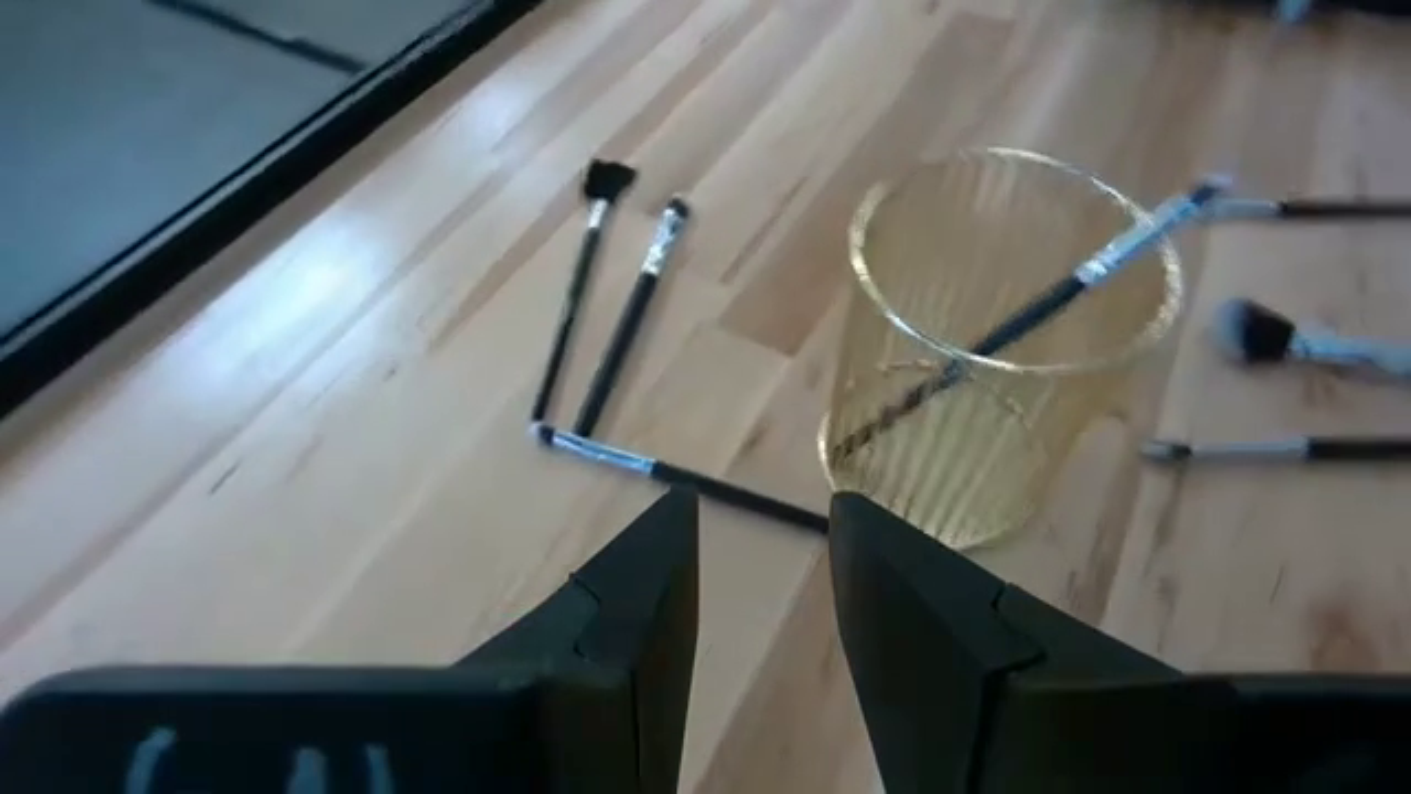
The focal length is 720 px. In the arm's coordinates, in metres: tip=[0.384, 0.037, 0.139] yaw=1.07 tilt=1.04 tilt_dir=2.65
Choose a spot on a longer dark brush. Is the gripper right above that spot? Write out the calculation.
Longer dark brush: at (1054, 296)
Going straight down, the gripper lands at: (750, 744)
Error right in the picture ≈ 0.078 m
Error up in the picture ≈ 0.083 m
Picture right, in the arm's axes = (cos(yaw), sin(yaw)) = (cos(1.07), sin(1.07)) = (0.480, 0.877)
Picture up, in the arm's axes = (-sin(yaw), cos(yaw)) = (-0.877, 0.480)
Move = error right × picture right + error up × picture up = 0.078 × (0.480, 0.877) + 0.083 × (-0.877, 0.480) = (-0.035, 0.108) m
Goal = tip + move = (0.384, 0.037) + (-0.035, 0.108) = (0.349, 0.145) m
Distance to move = √((-0.035)² + 0.108²) = 0.114 m
Lined up (within 0.02 m)? 0.114 ≥ 0.02, so no
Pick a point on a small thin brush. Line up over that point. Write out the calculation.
Small thin brush: at (556, 440)
Going straight down, the gripper lands at: (750, 744)
Error right in the picture ≈ -0.069 m
Error up in the picture ≈ 0.103 m
Picture right, in the arm's axes = (cos(yaw), sin(yaw)) = (cos(1.07), sin(1.07)) = (0.480, 0.877)
Picture up, in the arm's axes = (-sin(yaw), cos(yaw)) = (-0.877, 0.480)
Move = error right × picture right + error up × picture up = -0.069 × (0.480, 0.877) + 0.103 × (-0.877, 0.480) = (-0.123, -0.011) m
Goal = tip + move = (0.384, 0.037) + (-0.123, -0.011) = (0.261, 0.026) m
Distance to move = √((-0.123)² + (-0.011)²) = 0.123 m
Lined up before moving (within 0.02 m)? 0.123 ≥ 0.02, so no
